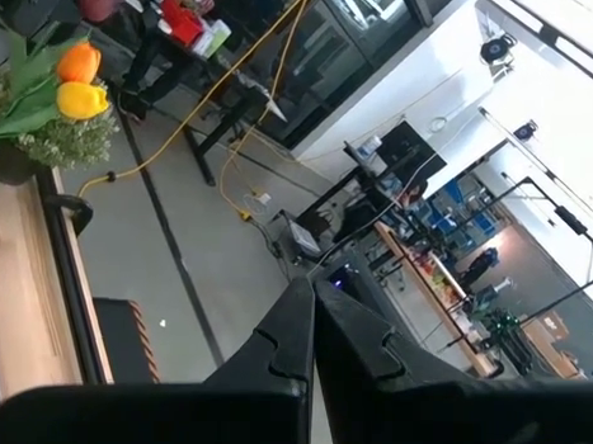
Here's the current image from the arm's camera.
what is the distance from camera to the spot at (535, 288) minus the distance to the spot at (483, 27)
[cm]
-86 cm
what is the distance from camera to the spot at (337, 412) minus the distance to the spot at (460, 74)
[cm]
-534 cm
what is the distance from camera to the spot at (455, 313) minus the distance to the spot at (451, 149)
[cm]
-283 cm
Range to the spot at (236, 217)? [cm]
324 cm
